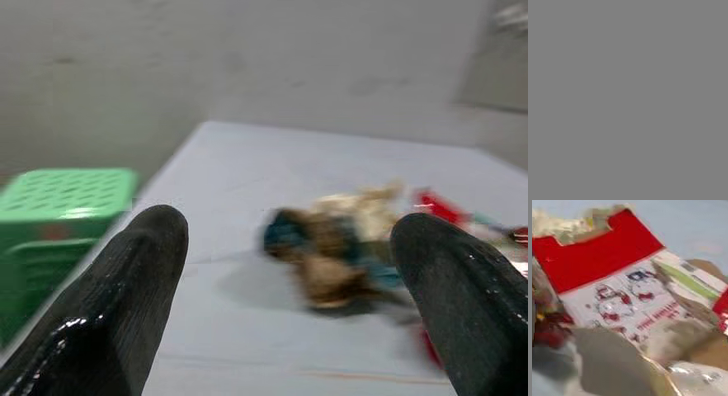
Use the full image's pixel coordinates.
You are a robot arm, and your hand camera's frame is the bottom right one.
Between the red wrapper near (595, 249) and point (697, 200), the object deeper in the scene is point (697, 200).
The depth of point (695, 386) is 0.218 m.
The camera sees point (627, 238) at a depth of 0.320 m.
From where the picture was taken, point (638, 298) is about 0.283 m away.
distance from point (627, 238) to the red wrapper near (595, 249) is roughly 0.032 m
